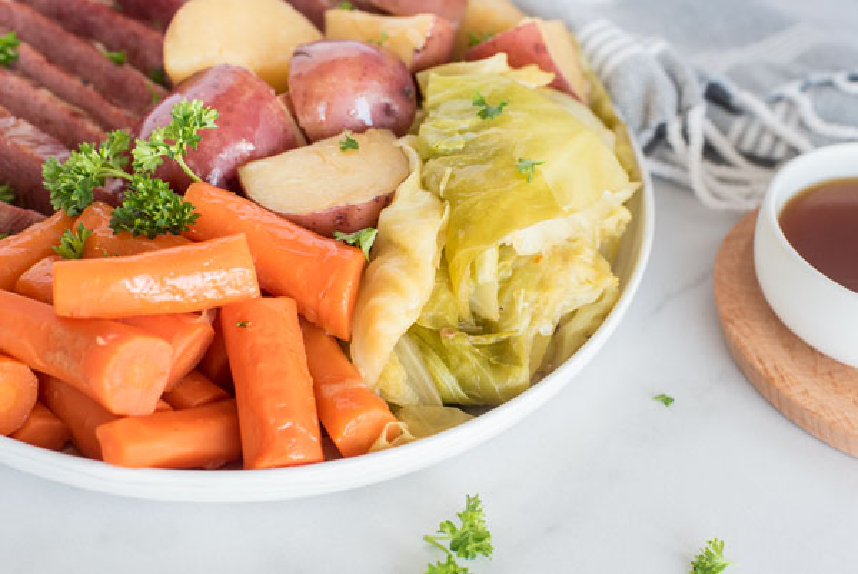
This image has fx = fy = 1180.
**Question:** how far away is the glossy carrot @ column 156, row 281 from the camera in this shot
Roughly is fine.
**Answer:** 38 centimeters.

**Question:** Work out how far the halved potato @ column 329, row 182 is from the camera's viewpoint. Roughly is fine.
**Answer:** 42 centimeters.

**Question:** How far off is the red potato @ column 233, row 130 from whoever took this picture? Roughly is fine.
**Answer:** 43 centimeters.

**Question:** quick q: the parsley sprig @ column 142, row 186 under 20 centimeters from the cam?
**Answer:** Nope.

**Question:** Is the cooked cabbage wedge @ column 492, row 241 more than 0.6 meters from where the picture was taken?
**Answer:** Nope.

